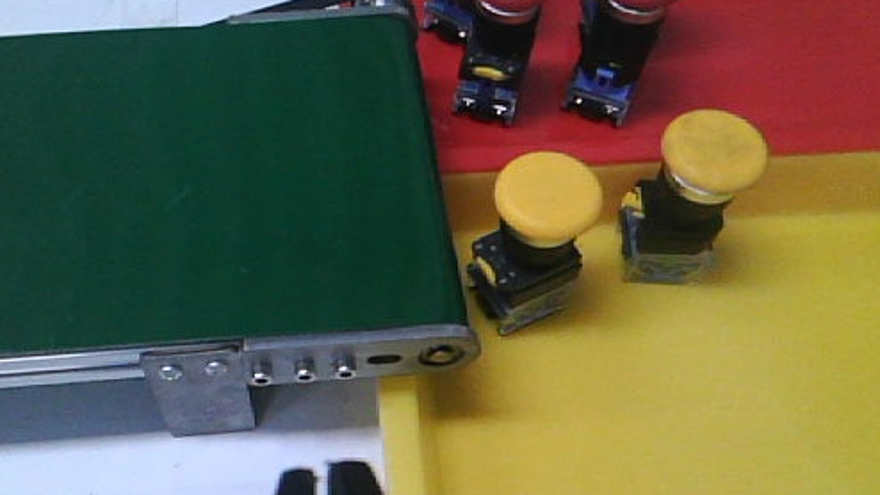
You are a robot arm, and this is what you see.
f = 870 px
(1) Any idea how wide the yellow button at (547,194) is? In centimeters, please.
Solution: Approximately 4 centimeters.
